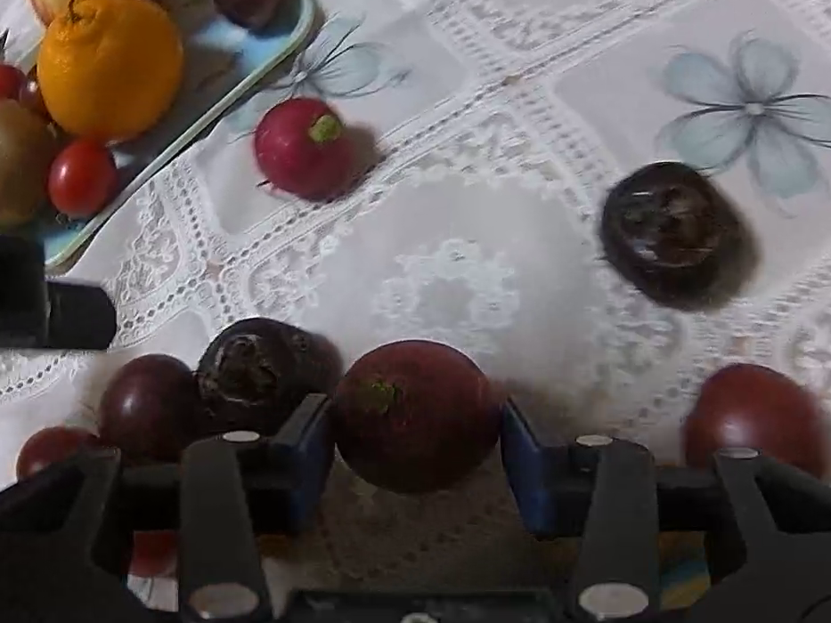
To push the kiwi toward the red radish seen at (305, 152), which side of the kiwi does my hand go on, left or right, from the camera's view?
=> left
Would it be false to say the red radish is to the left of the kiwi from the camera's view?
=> yes
